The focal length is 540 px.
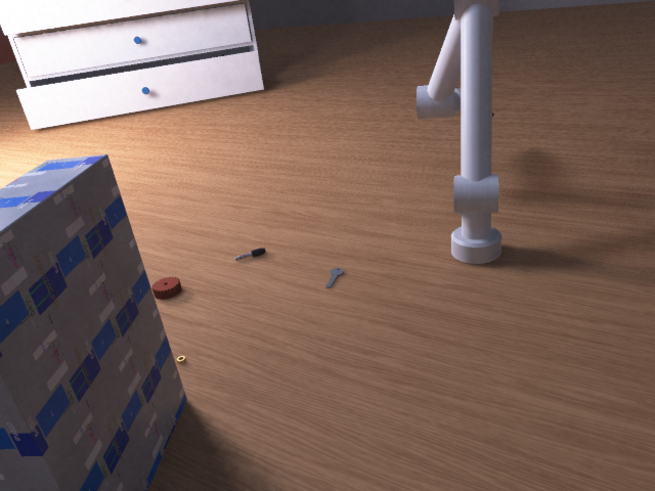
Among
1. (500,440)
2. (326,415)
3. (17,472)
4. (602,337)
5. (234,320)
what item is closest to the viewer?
(17,472)

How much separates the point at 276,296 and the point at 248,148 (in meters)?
0.78

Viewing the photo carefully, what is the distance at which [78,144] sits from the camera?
1.76 meters

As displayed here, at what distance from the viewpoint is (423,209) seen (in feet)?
3.24

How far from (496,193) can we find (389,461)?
401 mm

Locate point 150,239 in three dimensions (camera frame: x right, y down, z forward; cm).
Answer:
(-33.1, -1.1, 101.9)

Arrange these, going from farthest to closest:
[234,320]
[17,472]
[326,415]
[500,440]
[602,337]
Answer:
[234,320] → [602,337] → [326,415] → [500,440] → [17,472]

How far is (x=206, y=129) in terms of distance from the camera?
5.655 ft

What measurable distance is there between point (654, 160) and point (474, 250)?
20.98 inches

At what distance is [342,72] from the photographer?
231.5 centimetres

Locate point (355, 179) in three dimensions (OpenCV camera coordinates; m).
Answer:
(0.060, -0.142, 1.164)

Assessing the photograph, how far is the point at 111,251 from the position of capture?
0.48m

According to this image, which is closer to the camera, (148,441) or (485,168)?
(148,441)

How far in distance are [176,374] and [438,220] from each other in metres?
0.53

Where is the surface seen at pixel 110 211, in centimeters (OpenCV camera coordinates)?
(-19.2, -3.0, 47.9)

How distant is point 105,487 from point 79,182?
0.25 m

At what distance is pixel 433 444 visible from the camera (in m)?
0.52

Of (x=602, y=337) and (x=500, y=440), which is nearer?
(x=500, y=440)

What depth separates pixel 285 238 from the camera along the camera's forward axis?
3.120ft

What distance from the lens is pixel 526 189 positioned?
3.300ft

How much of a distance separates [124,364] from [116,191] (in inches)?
6.12

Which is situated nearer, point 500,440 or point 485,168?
point 500,440

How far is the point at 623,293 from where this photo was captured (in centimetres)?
68.9
